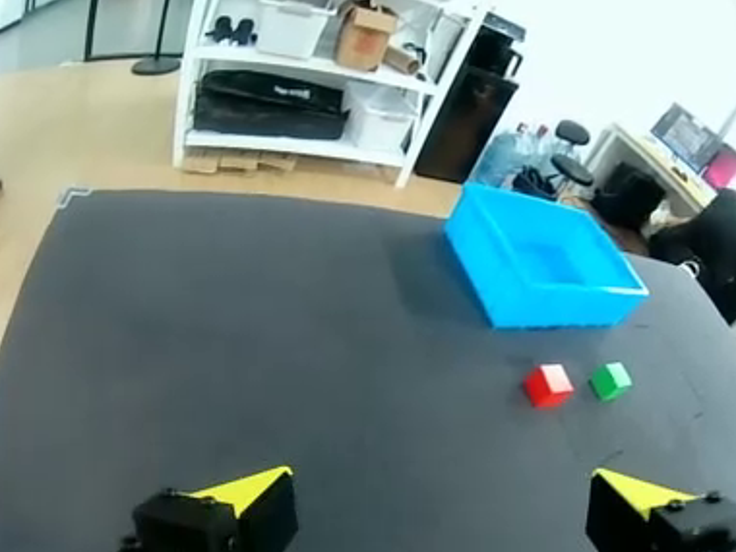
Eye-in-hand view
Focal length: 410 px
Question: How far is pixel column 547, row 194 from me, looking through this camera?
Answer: 200 cm.

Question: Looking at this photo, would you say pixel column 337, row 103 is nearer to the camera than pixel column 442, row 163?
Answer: Yes.

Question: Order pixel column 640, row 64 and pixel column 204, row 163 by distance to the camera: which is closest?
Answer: Pixel column 204, row 163.

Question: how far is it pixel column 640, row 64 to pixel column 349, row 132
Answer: 199 cm.

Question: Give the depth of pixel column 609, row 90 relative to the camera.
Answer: 215 cm.

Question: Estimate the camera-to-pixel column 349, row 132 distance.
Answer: 190 cm.

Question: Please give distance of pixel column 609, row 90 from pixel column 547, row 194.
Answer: 103 cm.

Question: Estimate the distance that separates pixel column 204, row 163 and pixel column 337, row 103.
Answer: 68 cm.

